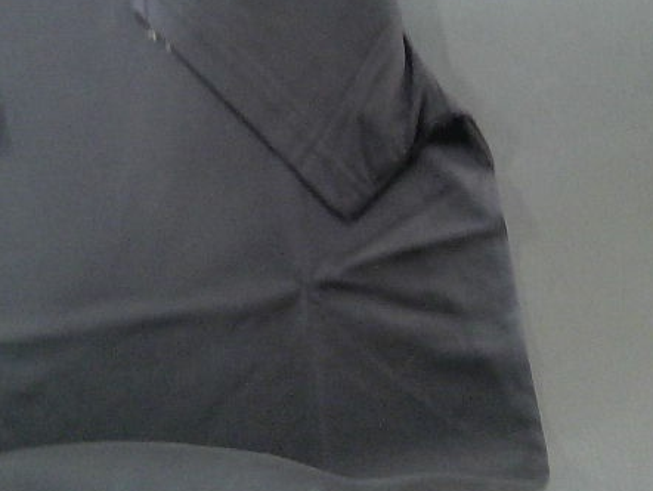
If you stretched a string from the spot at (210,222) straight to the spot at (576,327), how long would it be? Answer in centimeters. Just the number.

18.5

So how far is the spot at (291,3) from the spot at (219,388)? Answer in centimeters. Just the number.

19.4

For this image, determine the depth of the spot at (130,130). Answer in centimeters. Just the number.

35.2

